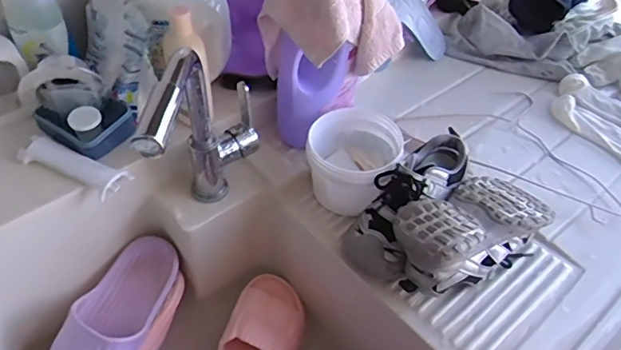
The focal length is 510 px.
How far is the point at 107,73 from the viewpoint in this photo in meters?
0.718

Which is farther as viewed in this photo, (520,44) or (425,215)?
(520,44)

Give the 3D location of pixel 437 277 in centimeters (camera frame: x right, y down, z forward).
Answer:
(14.4, 11.7, 57.9)

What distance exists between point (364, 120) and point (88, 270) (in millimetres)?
454

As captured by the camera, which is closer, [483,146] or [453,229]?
[453,229]

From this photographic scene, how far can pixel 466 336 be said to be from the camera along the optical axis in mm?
593

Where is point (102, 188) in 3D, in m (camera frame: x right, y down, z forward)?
(-0.257, 0.016, 0.627)

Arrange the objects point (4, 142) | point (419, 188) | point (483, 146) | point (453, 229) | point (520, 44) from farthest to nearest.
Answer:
point (520, 44) > point (483, 146) > point (4, 142) > point (419, 188) > point (453, 229)

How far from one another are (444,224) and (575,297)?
0.712 feet

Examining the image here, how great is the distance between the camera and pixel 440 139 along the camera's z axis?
696mm

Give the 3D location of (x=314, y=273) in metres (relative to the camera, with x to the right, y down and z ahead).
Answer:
(0.005, 0.142, 0.730)

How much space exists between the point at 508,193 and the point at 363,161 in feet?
0.700

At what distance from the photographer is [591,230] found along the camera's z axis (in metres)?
0.694

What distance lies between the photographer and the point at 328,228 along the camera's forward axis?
69.3 cm

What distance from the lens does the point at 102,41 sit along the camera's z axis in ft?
2.282

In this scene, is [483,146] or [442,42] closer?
[483,146]

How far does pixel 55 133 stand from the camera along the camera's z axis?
0.663 m

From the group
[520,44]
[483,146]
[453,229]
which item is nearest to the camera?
[453,229]

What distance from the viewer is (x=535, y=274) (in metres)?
0.657

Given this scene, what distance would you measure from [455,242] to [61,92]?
19.97 inches

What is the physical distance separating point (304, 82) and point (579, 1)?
25.89 inches

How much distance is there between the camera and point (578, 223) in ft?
2.309

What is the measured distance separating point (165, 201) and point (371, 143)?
0.303 meters
